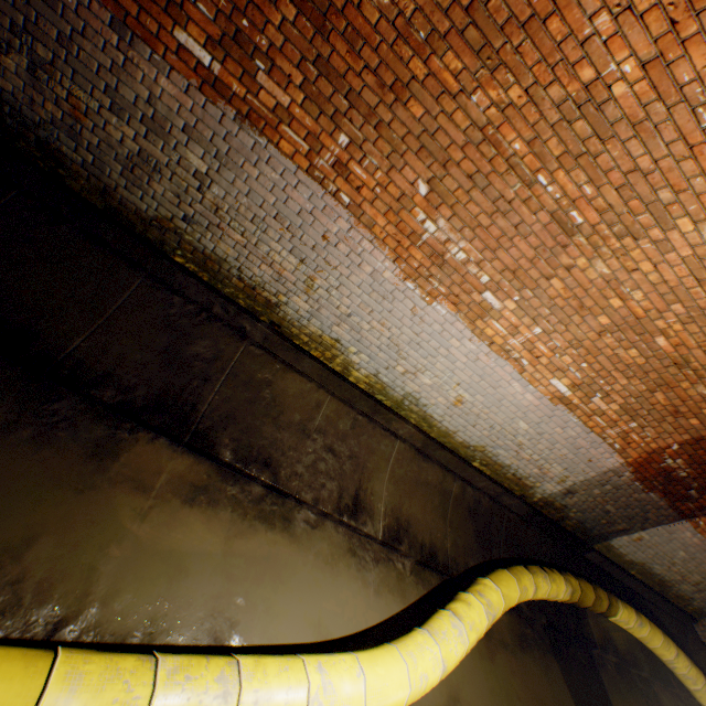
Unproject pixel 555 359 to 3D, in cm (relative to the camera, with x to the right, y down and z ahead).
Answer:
(239, 7, 417)

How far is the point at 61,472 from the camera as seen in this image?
2.69 m

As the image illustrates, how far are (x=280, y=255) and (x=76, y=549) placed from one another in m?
2.95

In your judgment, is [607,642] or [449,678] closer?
[449,678]

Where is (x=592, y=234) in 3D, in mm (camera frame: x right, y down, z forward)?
(2070, -1023, 3045)

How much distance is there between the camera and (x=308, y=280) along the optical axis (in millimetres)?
3859

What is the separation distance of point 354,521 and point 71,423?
2.97 metres

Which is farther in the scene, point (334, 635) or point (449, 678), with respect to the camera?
point (449, 678)

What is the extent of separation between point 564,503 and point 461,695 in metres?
3.45

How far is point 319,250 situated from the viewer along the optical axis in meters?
3.64

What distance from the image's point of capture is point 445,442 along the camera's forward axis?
17.4 feet

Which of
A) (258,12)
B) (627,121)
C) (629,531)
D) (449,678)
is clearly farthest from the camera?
(629,531)

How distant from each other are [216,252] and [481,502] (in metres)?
5.27

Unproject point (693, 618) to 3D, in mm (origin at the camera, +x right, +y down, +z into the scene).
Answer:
(7931, 6183, 8227)

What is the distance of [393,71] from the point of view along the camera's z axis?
259 centimetres

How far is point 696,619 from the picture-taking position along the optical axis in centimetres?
834

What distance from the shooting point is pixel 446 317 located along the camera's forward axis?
157 inches

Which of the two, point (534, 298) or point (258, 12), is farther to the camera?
point (534, 298)

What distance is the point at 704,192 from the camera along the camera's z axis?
7.91ft

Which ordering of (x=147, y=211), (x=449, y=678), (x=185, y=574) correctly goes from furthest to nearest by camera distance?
(x=449, y=678), (x=147, y=211), (x=185, y=574)

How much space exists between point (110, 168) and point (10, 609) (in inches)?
138

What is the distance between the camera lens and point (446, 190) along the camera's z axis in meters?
3.12

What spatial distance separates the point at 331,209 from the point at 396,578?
418cm
